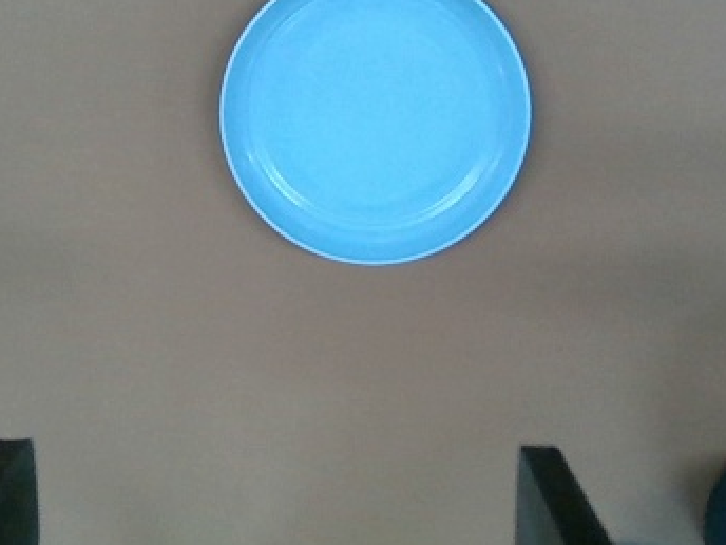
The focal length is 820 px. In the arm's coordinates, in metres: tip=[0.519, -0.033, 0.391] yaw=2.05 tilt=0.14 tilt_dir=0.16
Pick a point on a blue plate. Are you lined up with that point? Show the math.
Blue plate: at (372, 91)
Going straight down, the gripper lands at: (342, 114)
Error right in the image ≈ 0.020 m
Error up in the image ≈ 0.015 m
Image right, in the arm's axes = (cos(yaw), sin(yaw)) = (cos(2.05), sin(2.05)) = (-0.461, 0.887)
Image up, in the arm's axes = (-sin(yaw), cos(yaw)) = (-0.887, -0.461)
Move = error right * image right + error up * image up = 0.020 * (-0.461, 0.887) + 0.015 * (-0.887, -0.461) = (-0.023, 0.011) m
Goal = tip + move = (0.519, -0.033) + (-0.023, 0.011) = (0.496, -0.022) m
Distance to move = sqrt((-0.023)^2 + 0.011^2) = 0.025 m
Lined up (within 0.02 m)? 0.025 >= 0.02, so no
